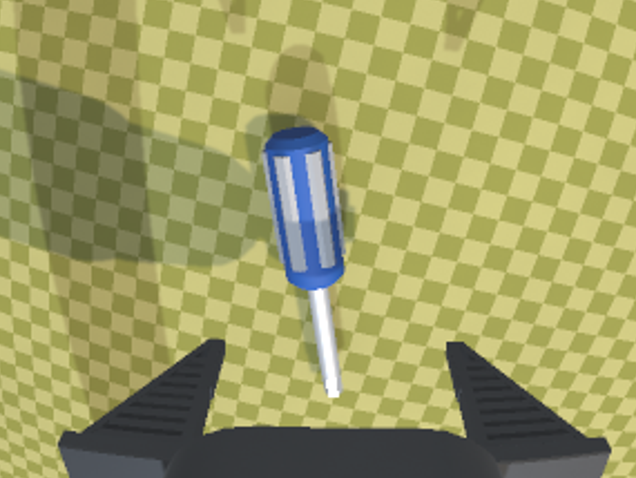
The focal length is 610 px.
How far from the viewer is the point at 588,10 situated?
0.191 m

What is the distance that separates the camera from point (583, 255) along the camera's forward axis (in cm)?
23.2

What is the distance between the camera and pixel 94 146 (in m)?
0.229

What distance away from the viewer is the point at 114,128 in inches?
8.84

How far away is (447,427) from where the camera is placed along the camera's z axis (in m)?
0.275

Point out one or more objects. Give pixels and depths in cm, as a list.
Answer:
- screwdriver [309,228]: 21.1 cm

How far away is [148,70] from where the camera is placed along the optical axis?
0.214m

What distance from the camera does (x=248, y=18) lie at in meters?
0.203

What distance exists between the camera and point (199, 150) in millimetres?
226
